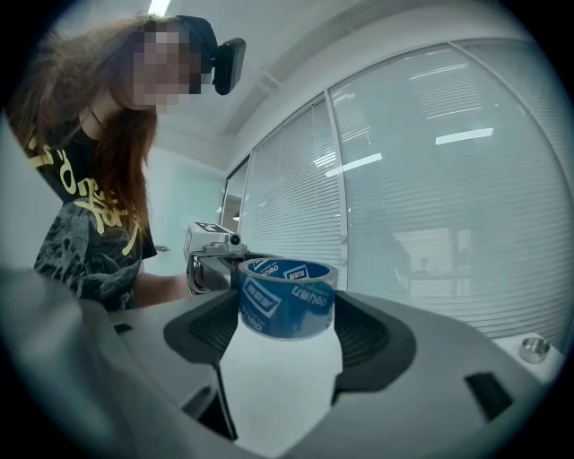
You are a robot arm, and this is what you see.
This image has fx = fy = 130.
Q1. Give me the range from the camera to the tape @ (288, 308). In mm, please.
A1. 79

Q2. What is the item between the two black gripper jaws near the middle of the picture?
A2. It is a roll of tape with a blue printed core.

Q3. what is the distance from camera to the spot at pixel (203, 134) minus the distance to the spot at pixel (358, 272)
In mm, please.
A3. 1413

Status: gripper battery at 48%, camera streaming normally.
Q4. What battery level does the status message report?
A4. 48%

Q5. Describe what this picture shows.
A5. A gripper holds a blue roll of tape in a bright room with large glass panels and blinds, while a long-haired person in a black printed T-shirt leans in on the left.

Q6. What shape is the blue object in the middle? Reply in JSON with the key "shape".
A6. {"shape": "ring"}

